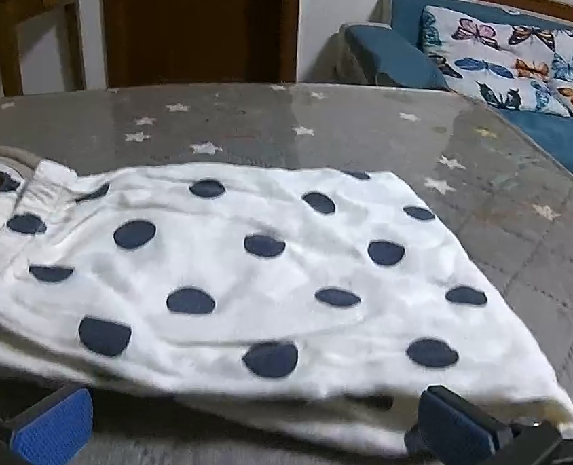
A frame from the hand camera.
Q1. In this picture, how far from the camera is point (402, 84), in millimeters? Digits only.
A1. 1364

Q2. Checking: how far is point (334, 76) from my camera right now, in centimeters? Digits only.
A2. 214.9

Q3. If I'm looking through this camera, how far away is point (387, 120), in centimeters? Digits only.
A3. 50.9

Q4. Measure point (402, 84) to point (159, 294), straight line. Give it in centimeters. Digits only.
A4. 129.8

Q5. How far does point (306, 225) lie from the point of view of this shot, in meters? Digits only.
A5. 0.266

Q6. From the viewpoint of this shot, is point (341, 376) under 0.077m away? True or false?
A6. false

